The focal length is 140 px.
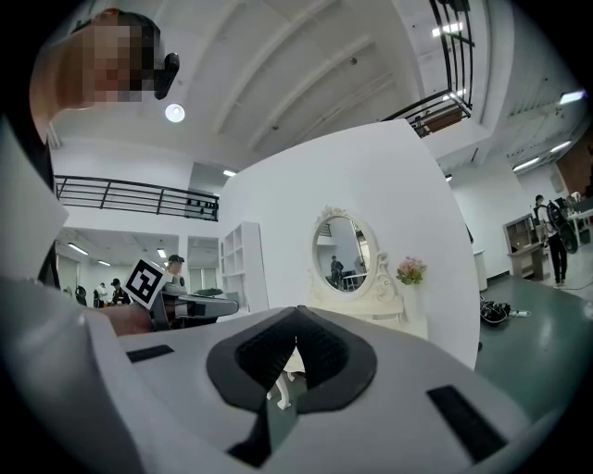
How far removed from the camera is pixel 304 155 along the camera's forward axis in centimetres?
135.9

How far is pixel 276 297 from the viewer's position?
4.897 ft

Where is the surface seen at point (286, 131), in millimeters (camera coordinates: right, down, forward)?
(-353, -3651, 4170)

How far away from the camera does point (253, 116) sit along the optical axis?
11.564ft

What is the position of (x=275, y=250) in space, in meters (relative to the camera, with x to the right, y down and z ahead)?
(-0.240, 0.145, 1.560)

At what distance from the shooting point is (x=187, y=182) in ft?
11.371

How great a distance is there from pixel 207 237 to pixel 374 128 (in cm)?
366.2

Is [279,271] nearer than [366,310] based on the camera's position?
No

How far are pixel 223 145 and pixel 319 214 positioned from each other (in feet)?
16.742

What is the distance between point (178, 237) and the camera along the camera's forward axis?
8.542 ft

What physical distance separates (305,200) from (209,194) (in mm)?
3584

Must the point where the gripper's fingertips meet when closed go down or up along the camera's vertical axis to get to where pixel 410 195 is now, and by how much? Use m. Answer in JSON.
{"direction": "up", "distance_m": 0.308}

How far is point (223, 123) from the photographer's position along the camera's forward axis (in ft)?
11.649

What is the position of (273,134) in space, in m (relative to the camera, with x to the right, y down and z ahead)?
(-0.806, -3.581, 4.208)

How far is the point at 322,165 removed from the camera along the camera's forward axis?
1183 millimetres

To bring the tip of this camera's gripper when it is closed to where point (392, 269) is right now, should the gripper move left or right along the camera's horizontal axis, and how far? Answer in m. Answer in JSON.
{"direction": "right", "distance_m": 0.591}

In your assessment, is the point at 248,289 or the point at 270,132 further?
the point at 270,132

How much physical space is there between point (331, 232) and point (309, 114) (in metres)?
4.642

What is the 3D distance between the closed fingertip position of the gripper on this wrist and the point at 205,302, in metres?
0.171

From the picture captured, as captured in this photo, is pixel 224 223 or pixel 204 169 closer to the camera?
pixel 224 223

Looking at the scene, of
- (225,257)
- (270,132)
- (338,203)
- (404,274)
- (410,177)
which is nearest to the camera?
(404,274)

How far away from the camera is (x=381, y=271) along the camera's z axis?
2.531 ft

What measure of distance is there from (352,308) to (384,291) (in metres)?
0.242

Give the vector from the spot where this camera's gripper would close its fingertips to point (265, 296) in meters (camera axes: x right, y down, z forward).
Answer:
(-0.376, 0.667, 1.503)

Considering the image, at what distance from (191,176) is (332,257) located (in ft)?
16.880

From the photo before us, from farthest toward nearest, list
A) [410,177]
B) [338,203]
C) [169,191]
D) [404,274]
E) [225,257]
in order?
[169,191] → [225,257] → [338,203] → [410,177] → [404,274]

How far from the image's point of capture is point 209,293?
2229 mm
